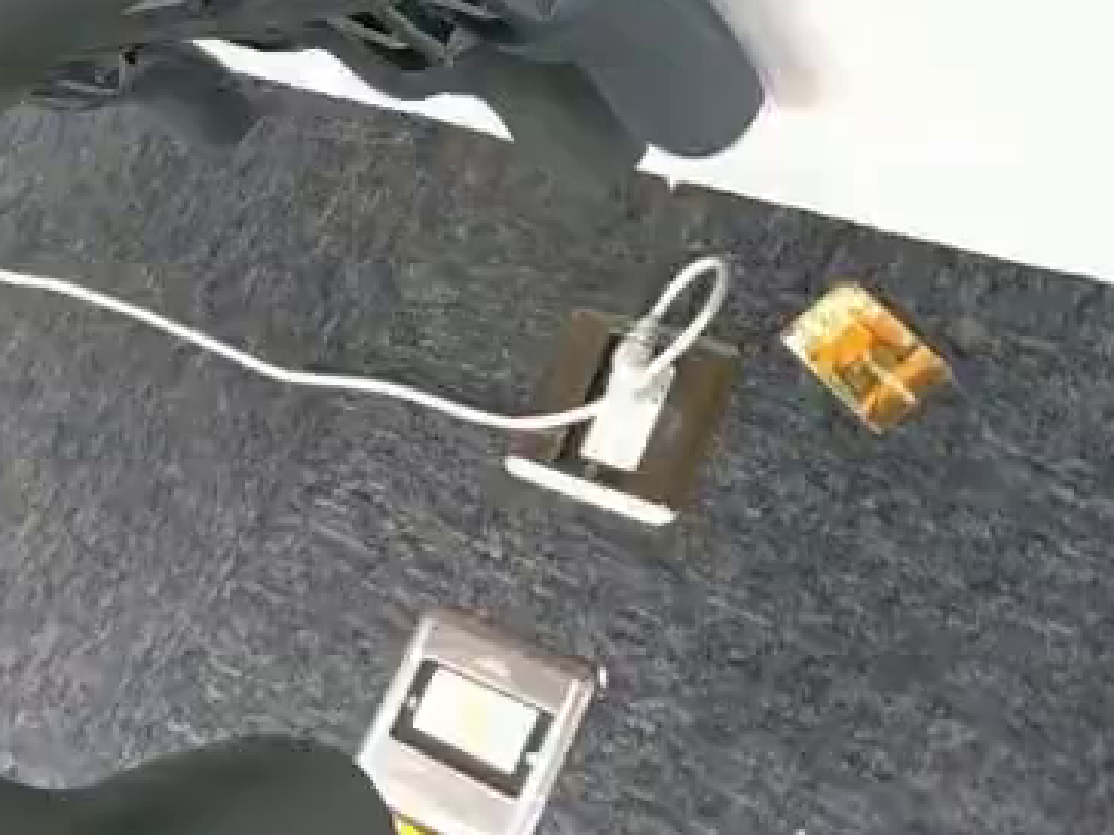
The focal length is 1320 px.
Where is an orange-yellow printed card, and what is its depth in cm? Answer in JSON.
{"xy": [864, 353], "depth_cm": 61.2}
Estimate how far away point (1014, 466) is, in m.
0.564
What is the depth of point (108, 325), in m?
0.833
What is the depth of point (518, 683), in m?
0.621
